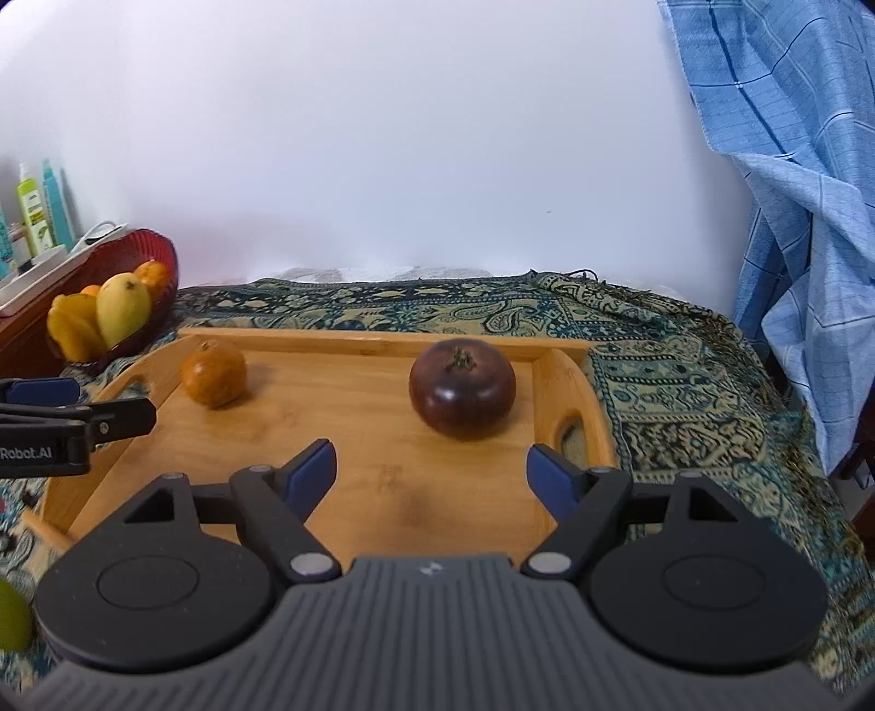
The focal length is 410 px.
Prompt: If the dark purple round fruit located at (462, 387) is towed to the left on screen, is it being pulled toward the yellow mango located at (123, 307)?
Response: Yes.

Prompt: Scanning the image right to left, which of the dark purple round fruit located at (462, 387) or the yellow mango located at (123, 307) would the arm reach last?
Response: The yellow mango.

